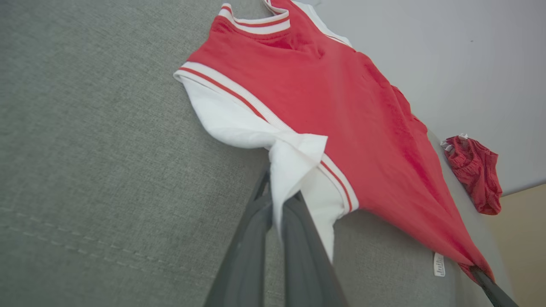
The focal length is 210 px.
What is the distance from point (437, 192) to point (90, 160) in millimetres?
375

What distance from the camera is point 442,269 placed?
0.250 m

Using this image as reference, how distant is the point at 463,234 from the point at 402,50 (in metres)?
0.525

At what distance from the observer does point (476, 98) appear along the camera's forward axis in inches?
24.91

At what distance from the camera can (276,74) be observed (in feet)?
0.634

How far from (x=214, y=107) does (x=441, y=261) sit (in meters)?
0.325

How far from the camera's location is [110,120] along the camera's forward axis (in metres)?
0.115

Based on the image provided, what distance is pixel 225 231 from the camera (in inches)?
5.23

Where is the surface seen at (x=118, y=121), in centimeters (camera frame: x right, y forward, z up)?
(-9.2, 11.8, 2.5)

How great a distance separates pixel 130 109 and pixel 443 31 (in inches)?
28.64

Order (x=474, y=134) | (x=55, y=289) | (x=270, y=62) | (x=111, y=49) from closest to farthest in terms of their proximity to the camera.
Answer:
(x=55, y=289) < (x=111, y=49) < (x=270, y=62) < (x=474, y=134)

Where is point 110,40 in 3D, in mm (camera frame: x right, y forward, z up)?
(-108, 128, 81)

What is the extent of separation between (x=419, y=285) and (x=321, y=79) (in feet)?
0.805

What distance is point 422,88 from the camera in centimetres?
63.7

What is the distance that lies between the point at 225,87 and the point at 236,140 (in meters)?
0.049

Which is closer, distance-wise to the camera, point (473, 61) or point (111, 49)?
point (111, 49)

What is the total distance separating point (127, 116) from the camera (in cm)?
12.1

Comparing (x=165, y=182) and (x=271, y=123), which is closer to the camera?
(x=165, y=182)

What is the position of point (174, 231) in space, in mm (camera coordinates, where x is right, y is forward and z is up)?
(-58, 118, -40)

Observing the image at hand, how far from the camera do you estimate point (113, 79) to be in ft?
0.401

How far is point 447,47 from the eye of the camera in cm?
53.9

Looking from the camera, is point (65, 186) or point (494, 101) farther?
point (494, 101)

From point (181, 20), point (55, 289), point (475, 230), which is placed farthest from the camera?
point (475, 230)
